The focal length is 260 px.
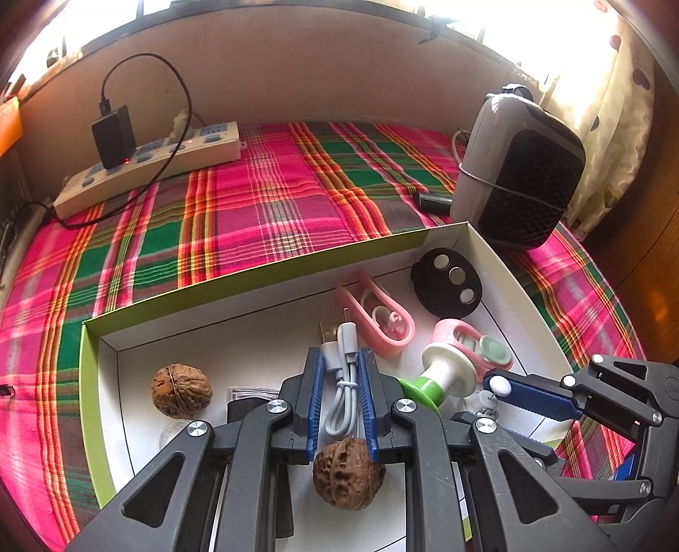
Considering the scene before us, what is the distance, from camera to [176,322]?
0.12m

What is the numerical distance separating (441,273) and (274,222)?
12.3 centimetres

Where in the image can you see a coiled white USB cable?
(345, 382)

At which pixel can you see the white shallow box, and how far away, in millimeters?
(263,276), 121 millimeters

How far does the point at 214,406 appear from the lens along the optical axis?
0.352 ft

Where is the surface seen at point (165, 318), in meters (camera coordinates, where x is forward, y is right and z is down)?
(0.110, -0.087, 0.015)

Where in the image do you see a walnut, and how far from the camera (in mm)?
(349,474), 78 mm

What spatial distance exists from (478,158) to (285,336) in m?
0.18

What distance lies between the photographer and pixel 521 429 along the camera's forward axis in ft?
0.37

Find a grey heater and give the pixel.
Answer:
(517, 170)

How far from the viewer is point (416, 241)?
15.1 cm

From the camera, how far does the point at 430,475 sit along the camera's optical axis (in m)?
0.05

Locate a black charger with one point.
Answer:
(113, 138)

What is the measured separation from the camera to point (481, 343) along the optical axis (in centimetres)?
12.1

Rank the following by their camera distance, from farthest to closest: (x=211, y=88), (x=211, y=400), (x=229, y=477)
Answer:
(x=211, y=88)
(x=211, y=400)
(x=229, y=477)

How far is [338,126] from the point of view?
33.9cm

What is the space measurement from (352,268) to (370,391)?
76 millimetres

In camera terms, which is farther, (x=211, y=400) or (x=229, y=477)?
(x=211, y=400)

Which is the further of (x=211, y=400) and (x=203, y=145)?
(x=203, y=145)

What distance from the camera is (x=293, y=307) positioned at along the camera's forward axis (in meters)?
0.14

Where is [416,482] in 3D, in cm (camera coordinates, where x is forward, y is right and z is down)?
(4.9, 1.9, 4.7)

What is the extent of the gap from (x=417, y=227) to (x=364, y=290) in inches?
3.87
